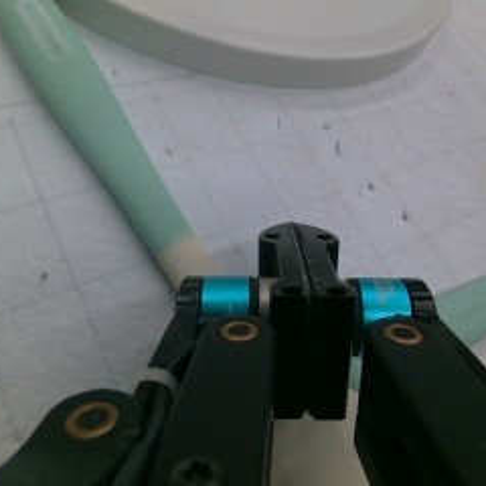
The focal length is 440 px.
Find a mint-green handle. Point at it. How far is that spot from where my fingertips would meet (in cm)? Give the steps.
Where the fingertips would meet: pixel (291, 271), depth ~ 11.4 cm
Mint-green handle: pixel (57, 63), depth ~ 11.9 cm
Ahead = object depth - fingertip depth = 11.9 - 11.4 = 0.5 cm
Right of the fingertips ~ -6.3 cm
Down from the fingertips ~ -5.6 cm
Distance = sqrt(ahead**2 + right**2 + down**2) = sqrt(0.5**2 + (-6.3)**2 + (-5.6)**2) = 8.4 cm
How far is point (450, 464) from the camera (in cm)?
4.4
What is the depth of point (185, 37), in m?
0.13
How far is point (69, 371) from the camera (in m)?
0.09
